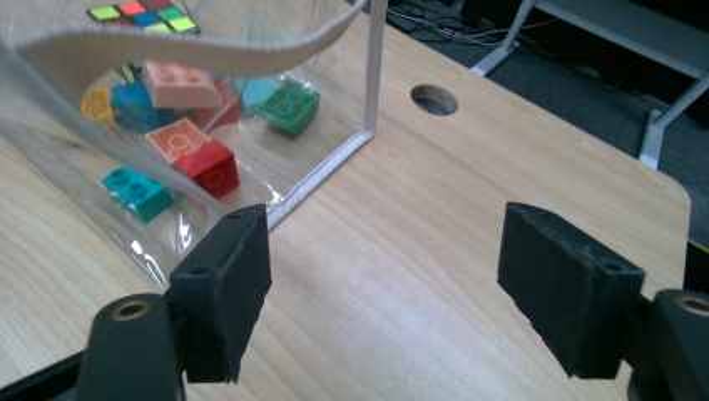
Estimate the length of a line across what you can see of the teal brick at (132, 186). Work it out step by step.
Physical size ≈ 3.7 cm
Edge pixels: (112, 170), (161, 210)
Size in the image = √((161 − 112)² + (210 − 170)²) = 63 px
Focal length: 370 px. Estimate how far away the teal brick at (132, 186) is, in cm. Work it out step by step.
Depth = focal length × physical size / size in the image = 370 × 3.7 / 63 = 21.7 cm
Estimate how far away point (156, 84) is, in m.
0.247
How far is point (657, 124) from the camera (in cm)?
155.0
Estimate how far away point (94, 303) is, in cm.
19.6
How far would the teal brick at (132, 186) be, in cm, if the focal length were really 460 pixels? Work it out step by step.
Depth = focal length × physical size / size in the image = 460 × 3.7 / 63 = 27.0 cm
